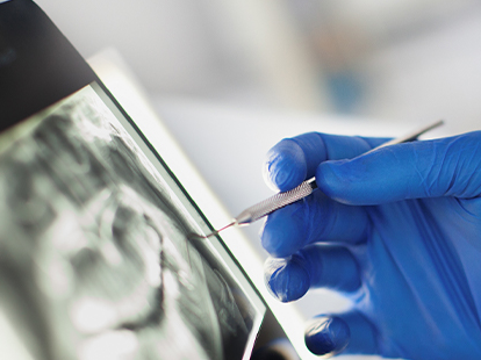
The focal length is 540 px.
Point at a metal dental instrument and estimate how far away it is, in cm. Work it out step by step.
Pixel: (302, 189)
Opposite edges: (195, 236), (442, 122)
Apparent size = √((442 - 195)² + (236 - 122)²) = 272 px
Real size ≈ 10.8 cm
Distance from the camera = focal length × real size / apparent size = 540 × 10.8 / 272 = 21.4 cm
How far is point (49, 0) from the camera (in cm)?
27.3
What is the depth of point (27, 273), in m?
0.142
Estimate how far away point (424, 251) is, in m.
0.267
